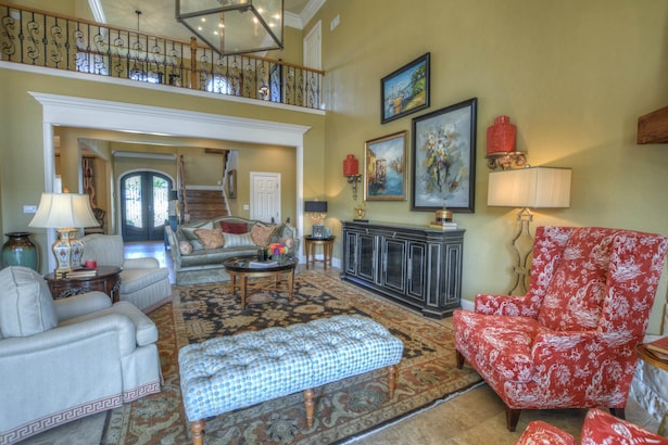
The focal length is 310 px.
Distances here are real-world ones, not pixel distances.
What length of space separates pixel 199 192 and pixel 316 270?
5.86 metres

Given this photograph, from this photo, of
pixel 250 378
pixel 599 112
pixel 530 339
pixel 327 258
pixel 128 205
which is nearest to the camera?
pixel 250 378

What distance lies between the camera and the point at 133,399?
203cm

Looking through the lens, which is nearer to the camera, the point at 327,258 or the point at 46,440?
the point at 46,440

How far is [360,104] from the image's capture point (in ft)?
18.9

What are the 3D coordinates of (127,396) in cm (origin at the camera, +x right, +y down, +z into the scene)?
(-135, 114, 201)

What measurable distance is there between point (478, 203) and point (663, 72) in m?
1.71

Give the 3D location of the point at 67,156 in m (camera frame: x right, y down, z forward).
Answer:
(-5.33, -1.31, 6.16)

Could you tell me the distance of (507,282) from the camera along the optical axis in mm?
3245

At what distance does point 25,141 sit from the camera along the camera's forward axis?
187 inches

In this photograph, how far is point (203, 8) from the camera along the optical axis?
269cm

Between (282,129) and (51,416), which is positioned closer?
(51,416)

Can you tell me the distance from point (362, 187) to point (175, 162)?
28.8ft

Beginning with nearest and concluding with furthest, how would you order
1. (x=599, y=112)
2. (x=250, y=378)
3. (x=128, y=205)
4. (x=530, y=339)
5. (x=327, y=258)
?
(x=250, y=378) < (x=530, y=339) < (x=599, y=112) < (x=327, y=258) < (x=128, y=205)

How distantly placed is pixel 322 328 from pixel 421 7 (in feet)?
14.4

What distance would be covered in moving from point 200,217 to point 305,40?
18.7ft

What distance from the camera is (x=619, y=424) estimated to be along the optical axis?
1.08m

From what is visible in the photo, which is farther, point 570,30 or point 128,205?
point 128,205

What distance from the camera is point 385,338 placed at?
205cm

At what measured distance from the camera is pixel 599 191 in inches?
99.3

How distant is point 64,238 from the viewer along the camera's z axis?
286cm

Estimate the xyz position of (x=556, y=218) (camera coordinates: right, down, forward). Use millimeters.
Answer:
(1994, -33, 2823)

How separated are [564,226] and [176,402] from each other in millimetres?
3330
